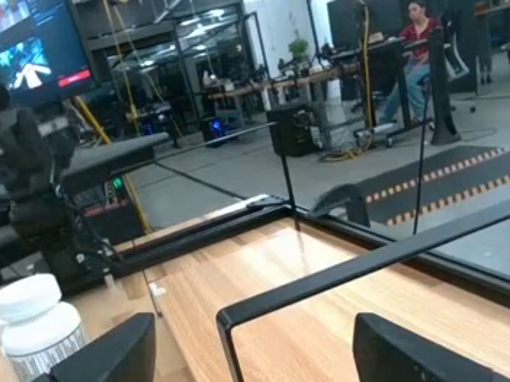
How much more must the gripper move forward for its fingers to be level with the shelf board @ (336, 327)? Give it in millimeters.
Approximately 238 millimeters
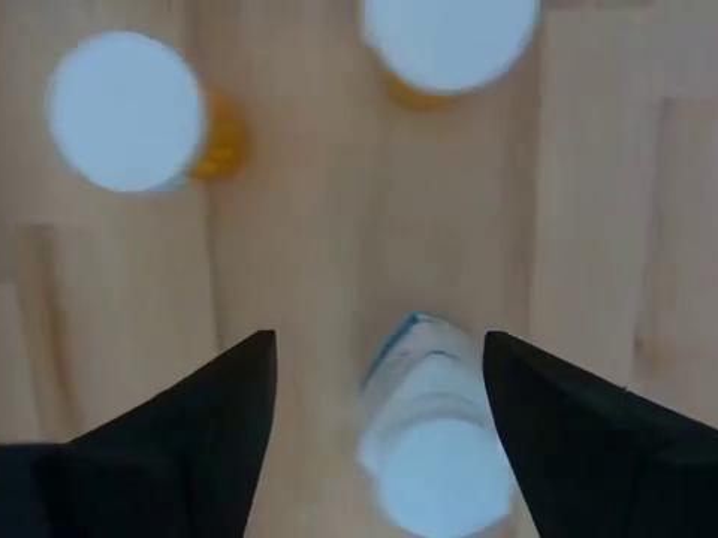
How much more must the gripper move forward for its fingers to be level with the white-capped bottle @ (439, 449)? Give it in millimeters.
Approximately 22 millimeters
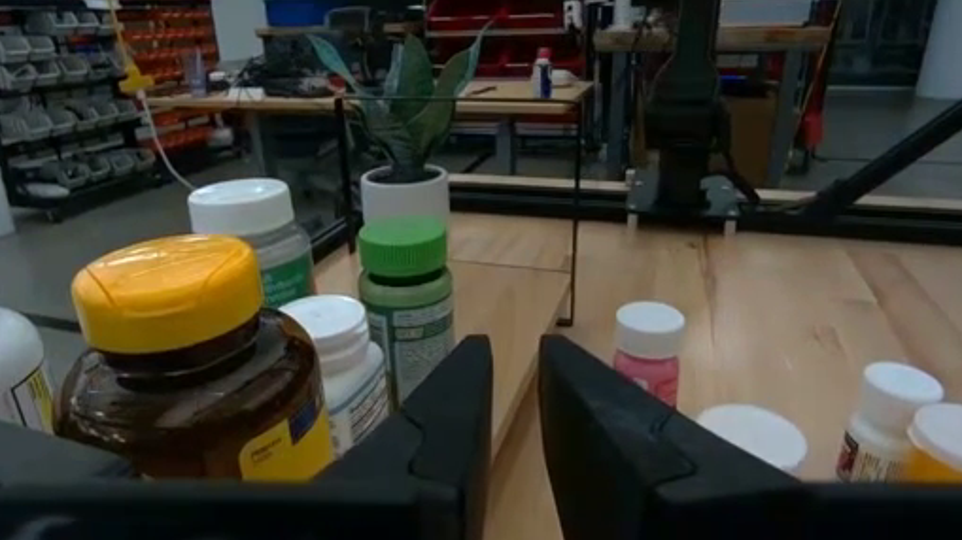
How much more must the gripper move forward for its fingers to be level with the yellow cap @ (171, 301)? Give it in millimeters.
Approximately 41 millimeters
